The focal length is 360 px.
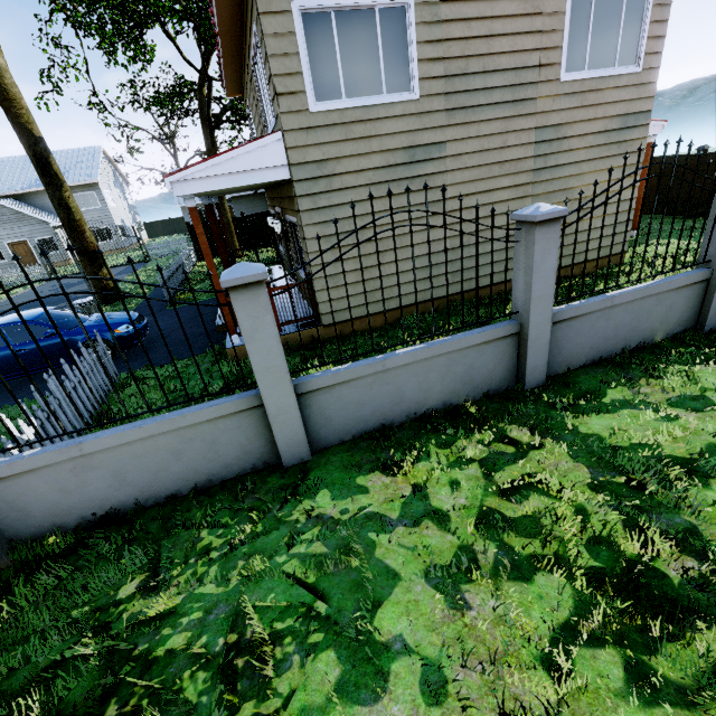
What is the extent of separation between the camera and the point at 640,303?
17.0 feet

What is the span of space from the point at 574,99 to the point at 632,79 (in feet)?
4.70

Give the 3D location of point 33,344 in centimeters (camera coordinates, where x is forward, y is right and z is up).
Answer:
(817, -742, 32)

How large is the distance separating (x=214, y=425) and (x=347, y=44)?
6.29 m

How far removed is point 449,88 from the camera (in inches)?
254

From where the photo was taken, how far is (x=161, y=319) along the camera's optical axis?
11.6 meters

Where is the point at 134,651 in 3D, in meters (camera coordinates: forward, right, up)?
(2.78, -1.73, -2.28)

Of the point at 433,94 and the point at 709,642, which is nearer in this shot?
the point at 709,642

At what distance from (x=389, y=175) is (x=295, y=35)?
2.50 metres

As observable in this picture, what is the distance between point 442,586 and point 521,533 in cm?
84

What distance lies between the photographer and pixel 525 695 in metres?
2.19

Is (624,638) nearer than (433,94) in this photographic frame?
Yes

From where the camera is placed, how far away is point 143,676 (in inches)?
103

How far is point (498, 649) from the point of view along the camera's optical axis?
7.90 feet

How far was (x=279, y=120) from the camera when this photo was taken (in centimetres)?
598

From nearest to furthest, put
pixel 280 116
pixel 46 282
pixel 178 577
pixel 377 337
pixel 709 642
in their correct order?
pixel 709 642, pixel 178 577, pixel 280 116, pixel 377 337, pixel 46 282

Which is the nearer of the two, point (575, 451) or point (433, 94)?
point (575, 451)

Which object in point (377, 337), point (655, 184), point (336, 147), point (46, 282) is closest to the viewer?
point (336, 147)

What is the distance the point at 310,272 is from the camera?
7105 mm

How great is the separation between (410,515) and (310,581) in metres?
1.07

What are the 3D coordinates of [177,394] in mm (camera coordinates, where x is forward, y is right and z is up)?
(6383, -3221, -648)

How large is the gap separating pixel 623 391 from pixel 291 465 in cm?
438

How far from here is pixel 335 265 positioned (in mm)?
7102
